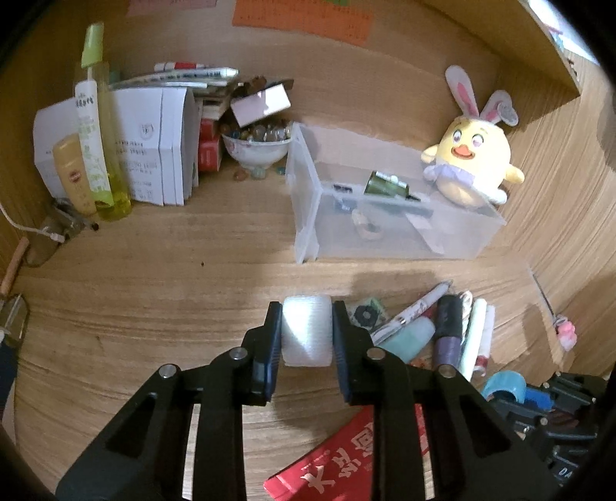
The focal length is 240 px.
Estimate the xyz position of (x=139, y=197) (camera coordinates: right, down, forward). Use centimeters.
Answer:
(-19.7, -6.0, 22.1)

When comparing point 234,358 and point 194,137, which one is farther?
point 194,137

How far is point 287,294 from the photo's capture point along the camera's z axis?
0.617ft

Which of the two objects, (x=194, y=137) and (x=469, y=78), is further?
(x=469, y=78)

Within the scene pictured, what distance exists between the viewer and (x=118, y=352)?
11.7 cm

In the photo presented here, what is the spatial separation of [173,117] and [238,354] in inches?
8.16

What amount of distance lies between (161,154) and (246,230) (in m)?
0.121

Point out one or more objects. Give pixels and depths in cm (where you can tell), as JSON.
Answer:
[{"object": "dark green bottle", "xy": [387, 187], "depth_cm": 27.6}, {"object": "white translucent tape roll", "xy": [307, 332], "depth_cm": 10.8}, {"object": "clear plastic bin", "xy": [306, 193]}, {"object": "bead bowl", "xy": [256, 145], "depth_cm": 26.4}, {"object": "yellow plush chick", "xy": [472, 162], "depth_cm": 31.1}]

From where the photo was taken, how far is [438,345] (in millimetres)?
157

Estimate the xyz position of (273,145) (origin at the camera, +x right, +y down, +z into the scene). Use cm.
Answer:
(-4.3, -12.9, 27.3)

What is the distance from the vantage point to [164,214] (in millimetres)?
224

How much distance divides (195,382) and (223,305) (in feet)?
0.344

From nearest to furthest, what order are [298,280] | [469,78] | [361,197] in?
[361,197], [298,280], [469,78]

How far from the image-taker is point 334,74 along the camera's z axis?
11.84 inches

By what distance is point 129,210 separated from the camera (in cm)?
21.3

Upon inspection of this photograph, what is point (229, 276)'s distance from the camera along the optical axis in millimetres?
189

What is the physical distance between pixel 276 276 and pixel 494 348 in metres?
0.239

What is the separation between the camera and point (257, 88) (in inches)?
9.09
